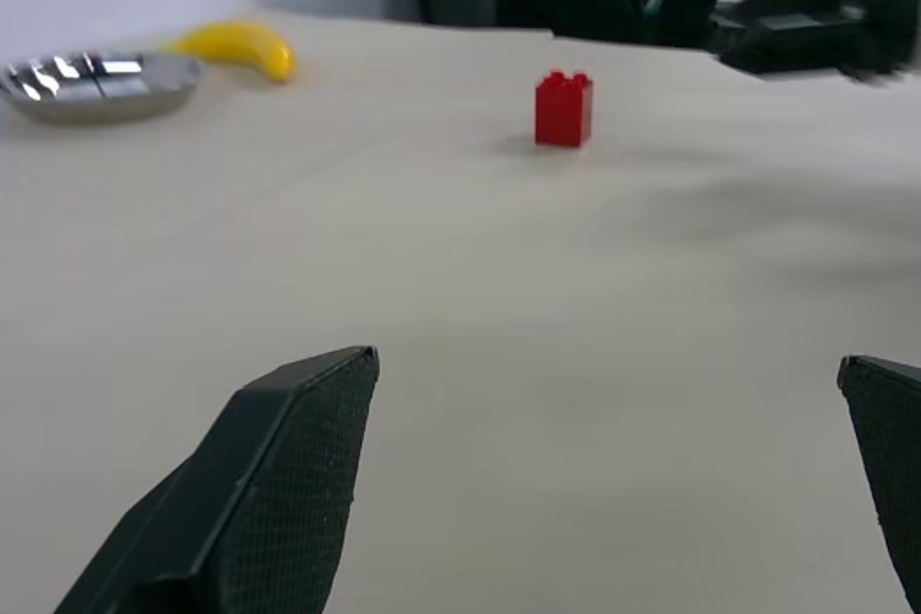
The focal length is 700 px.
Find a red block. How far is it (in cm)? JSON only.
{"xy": [565, 99], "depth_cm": 44.2}
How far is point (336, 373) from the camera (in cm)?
8.6
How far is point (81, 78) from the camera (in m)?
0.523
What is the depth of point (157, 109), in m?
0.495
